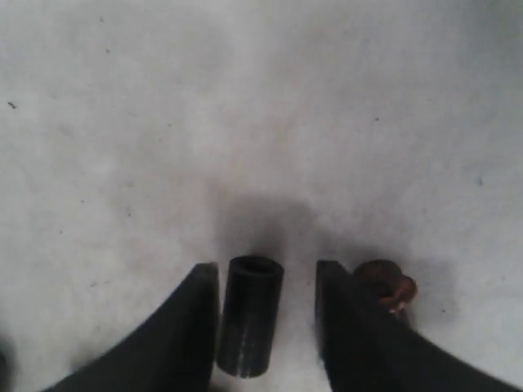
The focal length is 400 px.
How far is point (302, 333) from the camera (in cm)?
14.5
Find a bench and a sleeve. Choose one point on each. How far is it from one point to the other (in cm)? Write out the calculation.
Bench: pixel (327, 122), depth ≈ 13.7 cm
Sleeve: pixel (249, 317), depth ≈ 12.4 cm
Offset across the image ≈ 6.7 cm
Depth offset = 13.7 - 12.4 = 1.3 cm
Straight-line distance = sqrt(offset across the image^2 + depth offset^2) = sqrt(6.7^2 + 1.3^2) = 6.8 cm
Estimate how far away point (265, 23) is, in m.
0.14
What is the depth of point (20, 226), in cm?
15.6
